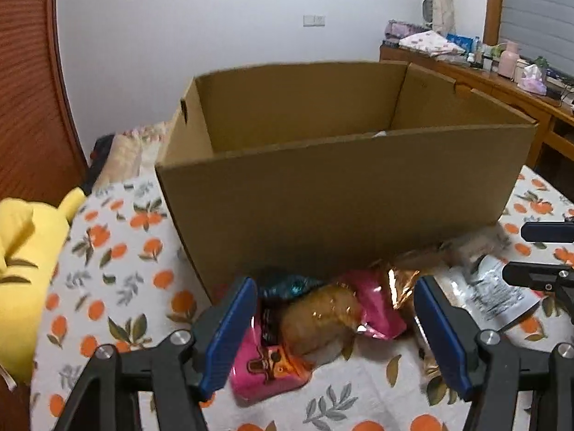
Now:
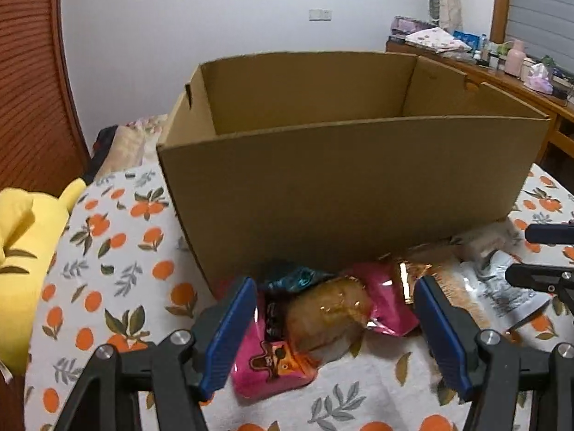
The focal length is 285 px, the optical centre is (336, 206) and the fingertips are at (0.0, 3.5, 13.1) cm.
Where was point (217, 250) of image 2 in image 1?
[215, 259]
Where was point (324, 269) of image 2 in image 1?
[317, 277]
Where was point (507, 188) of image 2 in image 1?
[497, 193]
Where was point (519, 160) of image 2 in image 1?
[508, 167]
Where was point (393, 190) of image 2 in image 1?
[382, 201]
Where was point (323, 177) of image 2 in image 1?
[314, 192]
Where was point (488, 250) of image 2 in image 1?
[477, 255]
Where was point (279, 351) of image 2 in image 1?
[275, 355]
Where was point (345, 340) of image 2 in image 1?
[337, 344]
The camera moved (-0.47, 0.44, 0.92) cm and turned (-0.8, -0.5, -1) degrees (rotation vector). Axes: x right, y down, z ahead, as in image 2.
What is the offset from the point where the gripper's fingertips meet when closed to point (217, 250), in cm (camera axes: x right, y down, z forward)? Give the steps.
In image 1: (215, 259)
Lens distortion: small
Corrected for the turn = (215, 259) rotated by (0.8, 0.5, 1) degrees = (217, 253)
Disparity in y = 253 − 250 = 3 px, too small to triangulate
Estimated depth ≈ 15.8 cm
Right of the camera ≈ -7.1 cm
Down from the camera ≈ 2.6 cm
From the fingertips = (right, down, depth) − fingertips = (-7.1, 2.6, 15.8) − (0.0, 3.5, 13.1) = (-7.1, -0.9, 2.7) cm
Would the fingertips close on that exact spot? no
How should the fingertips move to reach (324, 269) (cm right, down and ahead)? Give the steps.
In image 1: (317, 277)
Lens distortion: small
Corrected for the turn = (317, 277) rotated by (0.8, 0.5, 1) degrees = (318, 272)
Disparity in x = 318 − 324 = -6 px, too small to triangulate
Estimated depth ≈ 20.9 cm
Right of the camera = (x − centre x) × depth ÷ focal length = (324 − 336) × 20.9 ÷ 285 = -0.9 cm
Down from the camera = (y − centre y) × depth ÷ focal length = (269 − 206) × 20.9 ÷ 285 = 4.6 cm
From the fingertips = (right, down, depth) − fingertips = (-0.9, 4.6, 20.9) − (0.0, 3.5, 13.1) = (-0.9, 1.1, 7.8) cm
Would the fingertips close on that exact spot? no
